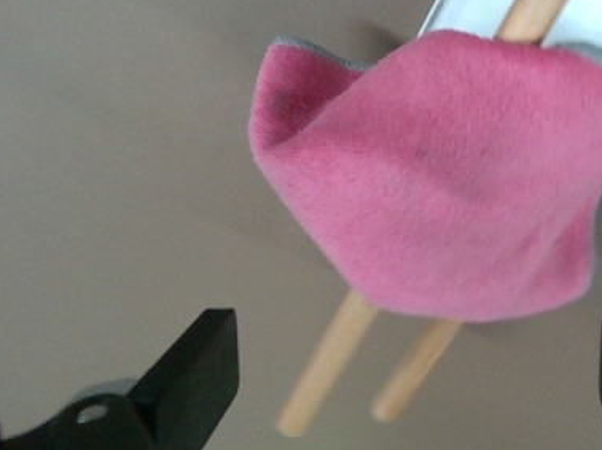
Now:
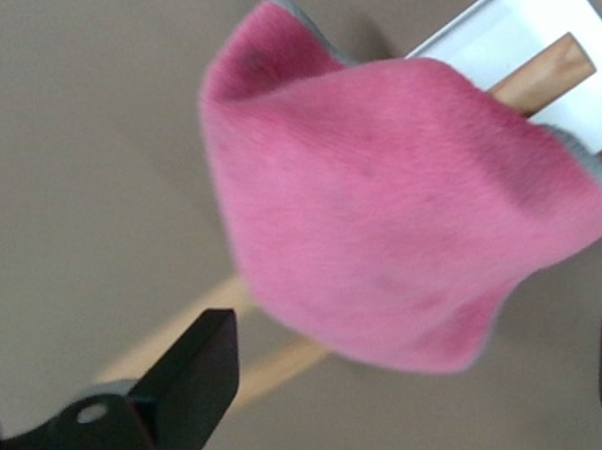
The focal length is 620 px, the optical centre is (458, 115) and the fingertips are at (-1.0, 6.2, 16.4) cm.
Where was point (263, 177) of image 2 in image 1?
[333, 196]
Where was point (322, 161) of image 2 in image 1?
[377, 160]
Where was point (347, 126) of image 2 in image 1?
[386, 121]
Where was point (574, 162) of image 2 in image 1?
[596, 66]
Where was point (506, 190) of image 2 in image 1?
[547, 117]
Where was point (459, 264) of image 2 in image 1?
[536, 199]
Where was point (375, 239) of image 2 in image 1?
[452, 208]
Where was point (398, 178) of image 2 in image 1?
[449, 146]
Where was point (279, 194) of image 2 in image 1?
[353, 205]
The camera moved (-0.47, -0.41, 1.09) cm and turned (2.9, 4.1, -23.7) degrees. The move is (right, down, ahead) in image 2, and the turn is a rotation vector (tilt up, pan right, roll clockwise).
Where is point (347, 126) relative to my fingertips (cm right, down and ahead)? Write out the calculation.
Match in image 1: (386, 121)
Lens distortion: small
With the camera's turn undone = (386, 121) rotated by (-2.9, -4.1, 23.7) degrees = (339, 113)
Disparity in y = 113 - 126 = -13 px
Pixels from centre = 113 - 115 = -2 px
Depth = (focal length · move down - pixels from centre · move ahead) / disparity = (620 · (-0.41) - (-2) · 1.09) / (-13) = (-254.2 - (-2.18)) / (-13) = -252.02 / (-13) = 19.4 cm
Right of the camera = (x - centre x) · depth / focal length = (347 - 458) · 19.4 / 620 = -3.5 cm
Down from the camera = (y - centre y) · depth / focal length = (126 - 115) · 19.4 / 620 = 0.3 cm
From the fingertips = (right, down, depth) - fingertips = (-3.5, 0.3, 19.4) - (-1.0, 6.2, 16.4) = (-2.5, -5.9, 3.0) cm
Would the fingertips close on that exact spot? no
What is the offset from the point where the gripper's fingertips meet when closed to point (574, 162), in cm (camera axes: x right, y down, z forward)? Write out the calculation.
Match in image 1: (596, 66)
Lens distortion: small
With the camera's turn undone = (596, 66) rotated by (-2.9, -4.1, 23.7) degrees = (553, 147)
Disparity in x = 553 - 574 = -21 px
Pixels from centre = 553 - 458 = 95 px
Depth = (focal length · move right - pixels from centre · move ahead) / disparity = (620 · (-0.47) - 95 · 1.09) / (-21) = (-291.4 - 103.55) / (-21) = -394.95 / (-21) = 18.8 cm
Right of the camera = (x - centre x) · depth / focal length = (574 - 458) · 18.8 / 620 = 3.5 cm
Down from the camera = (y - centre y) · depth / focal length = (162 - 115) · 18.8 / 620 = 1.4 cm
From the fingertips = (right, down, depth) - fingertips = (3.5, 1.4, 18.8) - (-1.0, 6.2, 16.4) = (4.5, -4.8, 2.4) cm
Would the fingertips close on that exact spot? no
